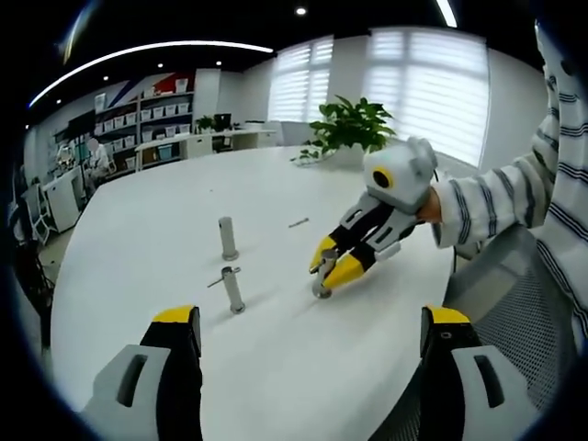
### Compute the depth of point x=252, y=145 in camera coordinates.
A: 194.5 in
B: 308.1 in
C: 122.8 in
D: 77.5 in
C: 122.8 in

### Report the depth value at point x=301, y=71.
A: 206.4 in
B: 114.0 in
B: 114.0 in

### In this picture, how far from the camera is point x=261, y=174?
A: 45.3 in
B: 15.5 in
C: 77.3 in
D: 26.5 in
D: 26.5 in

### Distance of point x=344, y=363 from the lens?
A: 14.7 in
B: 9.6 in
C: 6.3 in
C: 6.3 in

